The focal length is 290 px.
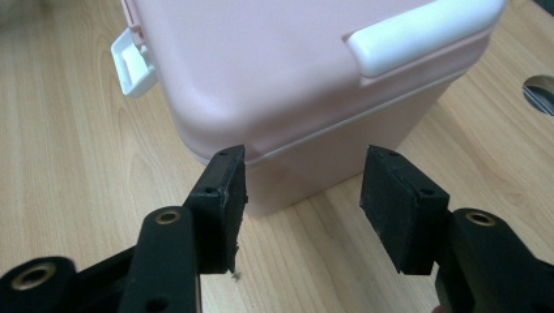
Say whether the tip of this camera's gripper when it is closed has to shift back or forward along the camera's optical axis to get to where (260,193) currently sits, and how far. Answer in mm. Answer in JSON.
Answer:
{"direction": "forward", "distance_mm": 71}

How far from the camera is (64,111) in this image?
0.961 feet

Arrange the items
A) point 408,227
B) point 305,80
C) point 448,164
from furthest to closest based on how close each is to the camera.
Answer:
1. point 448,164
2. point 305,80
3. point 408,227

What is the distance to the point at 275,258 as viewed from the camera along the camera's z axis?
0.742ft

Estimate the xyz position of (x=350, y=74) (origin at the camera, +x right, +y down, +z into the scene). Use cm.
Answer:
(3.1, -3.4, 11.8)

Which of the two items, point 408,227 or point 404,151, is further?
point 404,151

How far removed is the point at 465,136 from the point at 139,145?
0.31 meters

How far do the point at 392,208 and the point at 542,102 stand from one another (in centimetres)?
31.1

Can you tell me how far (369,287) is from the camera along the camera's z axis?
0.706ft

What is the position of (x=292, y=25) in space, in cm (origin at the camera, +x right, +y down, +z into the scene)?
(0.7, -5.8, 12.5)

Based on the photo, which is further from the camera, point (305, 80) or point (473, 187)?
point (473, 187)

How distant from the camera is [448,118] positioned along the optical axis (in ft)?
0.89

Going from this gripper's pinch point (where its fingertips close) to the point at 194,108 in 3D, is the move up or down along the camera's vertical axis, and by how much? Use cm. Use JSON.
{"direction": "up", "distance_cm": 2.5}

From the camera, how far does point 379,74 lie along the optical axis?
0.402 ft

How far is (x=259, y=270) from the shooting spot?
223 mm

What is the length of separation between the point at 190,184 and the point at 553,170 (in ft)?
1.05

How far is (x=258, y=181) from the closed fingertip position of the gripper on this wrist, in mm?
56

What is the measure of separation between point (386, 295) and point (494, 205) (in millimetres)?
121

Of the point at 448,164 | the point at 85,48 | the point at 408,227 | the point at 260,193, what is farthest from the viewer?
the point at 85,48

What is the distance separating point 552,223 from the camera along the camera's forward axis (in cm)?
22.9

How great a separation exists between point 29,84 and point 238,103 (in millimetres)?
331

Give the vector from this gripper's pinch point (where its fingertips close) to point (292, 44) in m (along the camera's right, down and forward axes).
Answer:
(-0.002, -0.054, 0.008)

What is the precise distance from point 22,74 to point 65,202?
0.576 feet

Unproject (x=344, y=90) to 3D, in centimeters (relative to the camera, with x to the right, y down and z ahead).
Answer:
(2.9, -2.8, 12.1)

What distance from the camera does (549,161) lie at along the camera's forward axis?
0.25 m

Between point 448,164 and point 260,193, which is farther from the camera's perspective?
point 448,164

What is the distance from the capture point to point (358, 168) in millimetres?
234
